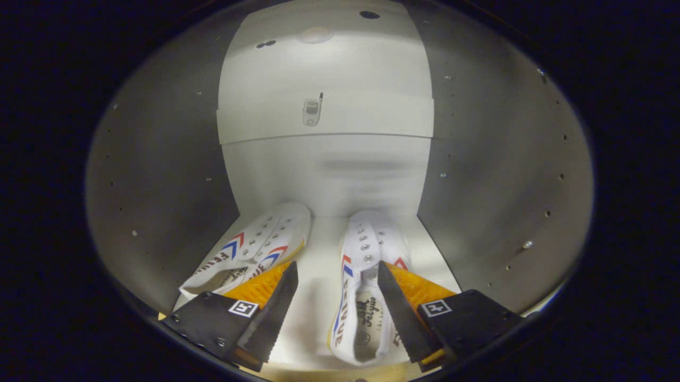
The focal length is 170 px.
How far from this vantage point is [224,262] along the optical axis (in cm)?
14.6

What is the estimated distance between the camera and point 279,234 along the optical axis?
202mm

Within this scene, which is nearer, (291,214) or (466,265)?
(466,265)

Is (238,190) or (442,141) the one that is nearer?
(442,141)

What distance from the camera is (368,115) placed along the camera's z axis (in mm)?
210

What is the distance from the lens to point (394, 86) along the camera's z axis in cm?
18.6

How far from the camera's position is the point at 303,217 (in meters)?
0.250

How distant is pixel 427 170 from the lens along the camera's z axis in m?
0.248

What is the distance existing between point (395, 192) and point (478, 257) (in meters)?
0.174

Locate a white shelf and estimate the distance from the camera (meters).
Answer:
(324, 119), 0.214 meters

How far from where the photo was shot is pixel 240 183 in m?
0.267

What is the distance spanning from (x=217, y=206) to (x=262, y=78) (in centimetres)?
24.3

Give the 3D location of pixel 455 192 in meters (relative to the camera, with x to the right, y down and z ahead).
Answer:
(0.132, -0.008, 0.178)

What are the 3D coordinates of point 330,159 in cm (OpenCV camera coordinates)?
(-2.1, -6.3, 24.5)

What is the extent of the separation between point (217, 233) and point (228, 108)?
0.770ft

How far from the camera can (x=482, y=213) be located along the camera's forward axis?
0.418 feet

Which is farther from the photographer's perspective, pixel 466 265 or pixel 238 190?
pixel 238 190

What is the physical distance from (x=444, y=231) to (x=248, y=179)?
313 millimetres

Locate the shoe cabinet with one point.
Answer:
(159, 159)
